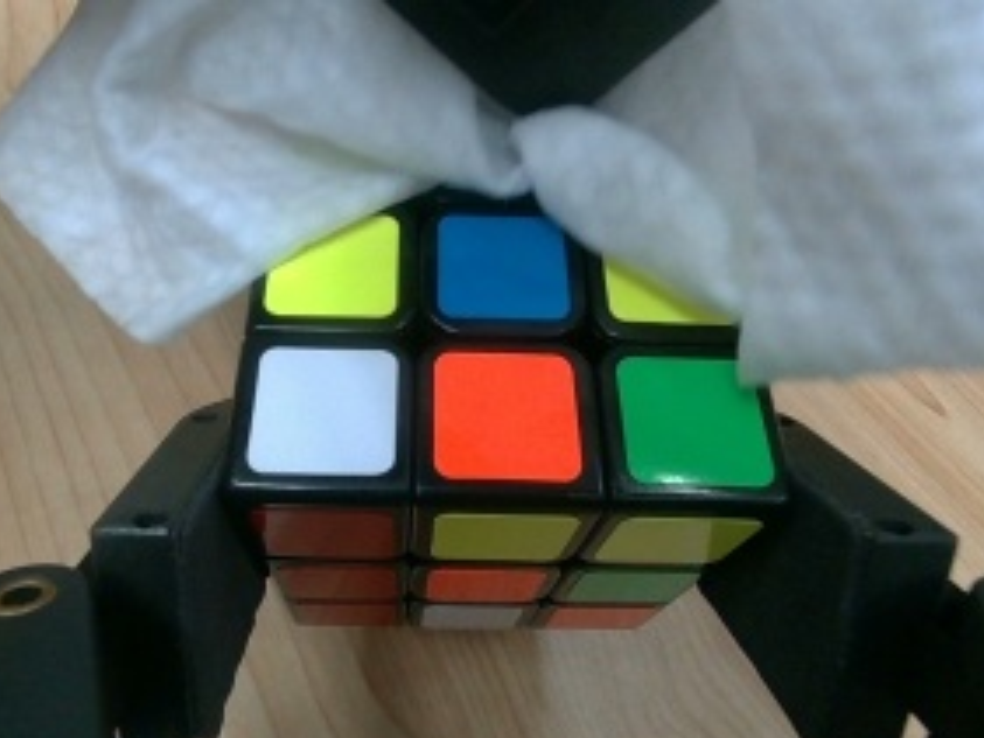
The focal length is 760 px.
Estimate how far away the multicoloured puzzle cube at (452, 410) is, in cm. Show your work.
Actual size ≈ 5.4 cm
Edge pixels: (236, 410), (772, 410)
Apparent size = 772 − 236 = 536 px
Distance = focal length × actual size ÷ apparent size = 760 × 5.4 ÷ 536 = 7.7 cm
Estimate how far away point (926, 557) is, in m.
0.07
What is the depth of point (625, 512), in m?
0.07
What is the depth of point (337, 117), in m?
0.09
